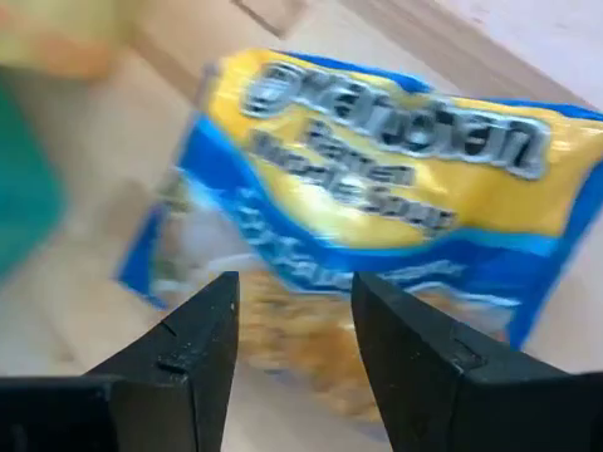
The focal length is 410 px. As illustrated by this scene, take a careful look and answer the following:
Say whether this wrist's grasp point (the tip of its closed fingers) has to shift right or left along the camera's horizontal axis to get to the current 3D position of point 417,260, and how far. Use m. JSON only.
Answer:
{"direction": "right", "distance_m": 0.030}

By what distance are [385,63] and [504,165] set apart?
0.216ft

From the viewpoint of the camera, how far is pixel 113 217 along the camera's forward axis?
7.31 inches

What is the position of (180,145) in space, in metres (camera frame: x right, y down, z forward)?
(-0.053, -0.036, 0.176)

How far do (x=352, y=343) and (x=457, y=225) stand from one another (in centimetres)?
4.5

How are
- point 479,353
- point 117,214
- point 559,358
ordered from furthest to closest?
point 117,214
point 559,358
point 479,353

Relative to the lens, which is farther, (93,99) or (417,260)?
(93,99)

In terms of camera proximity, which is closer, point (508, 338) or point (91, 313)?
point (508, 338)

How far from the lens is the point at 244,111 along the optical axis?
13.0 cm

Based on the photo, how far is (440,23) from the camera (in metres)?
0.149

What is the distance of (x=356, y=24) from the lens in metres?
0.157

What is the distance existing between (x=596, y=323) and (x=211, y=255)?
0.409 ft

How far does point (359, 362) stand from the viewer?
123mm

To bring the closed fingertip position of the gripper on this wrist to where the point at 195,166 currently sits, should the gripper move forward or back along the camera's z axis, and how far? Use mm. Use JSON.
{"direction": "forward", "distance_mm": 26}

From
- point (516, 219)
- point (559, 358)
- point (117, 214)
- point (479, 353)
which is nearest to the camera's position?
point (479, 353)

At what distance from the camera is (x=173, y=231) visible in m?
0.140

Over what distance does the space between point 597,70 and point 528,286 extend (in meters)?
0.077

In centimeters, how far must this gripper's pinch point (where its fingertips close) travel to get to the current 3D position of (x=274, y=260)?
2.0

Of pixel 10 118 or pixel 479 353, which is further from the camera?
pixel 10 118

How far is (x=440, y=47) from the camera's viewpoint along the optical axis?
149mm

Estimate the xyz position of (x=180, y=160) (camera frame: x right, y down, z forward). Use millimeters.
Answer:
(-42, -23, 138)

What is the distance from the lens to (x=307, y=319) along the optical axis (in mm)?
124

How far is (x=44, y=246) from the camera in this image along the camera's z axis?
0.647 feet

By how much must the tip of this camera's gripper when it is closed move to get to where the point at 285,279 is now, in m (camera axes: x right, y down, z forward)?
(-0.006, -0.002, 0.015)

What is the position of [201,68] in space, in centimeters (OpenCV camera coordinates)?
(-4.3, -6.8, 17.4)

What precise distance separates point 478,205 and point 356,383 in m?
0.062

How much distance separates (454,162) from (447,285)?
34 mm
